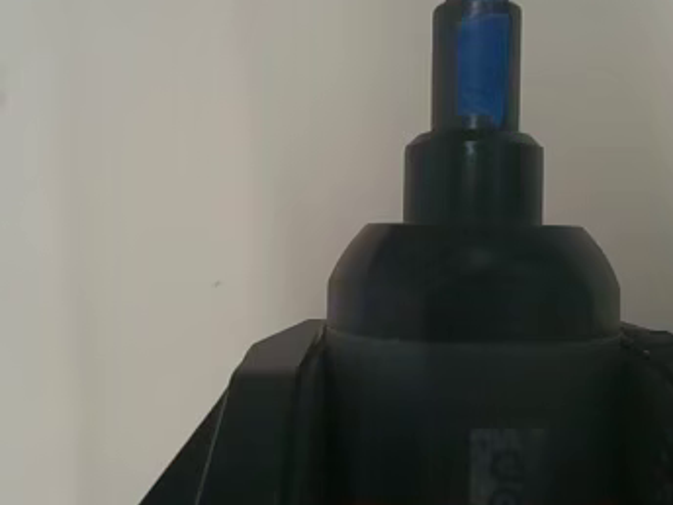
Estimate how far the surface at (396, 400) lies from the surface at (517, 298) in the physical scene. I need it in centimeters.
1.6 centimeters.

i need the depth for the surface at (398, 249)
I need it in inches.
3.2 inches.

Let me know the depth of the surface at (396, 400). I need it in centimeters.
7.8 centimeters.

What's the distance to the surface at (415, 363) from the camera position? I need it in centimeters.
7.7 centimeters.

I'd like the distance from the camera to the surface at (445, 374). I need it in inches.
3.0 inches.

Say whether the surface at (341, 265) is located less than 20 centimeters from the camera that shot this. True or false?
True.

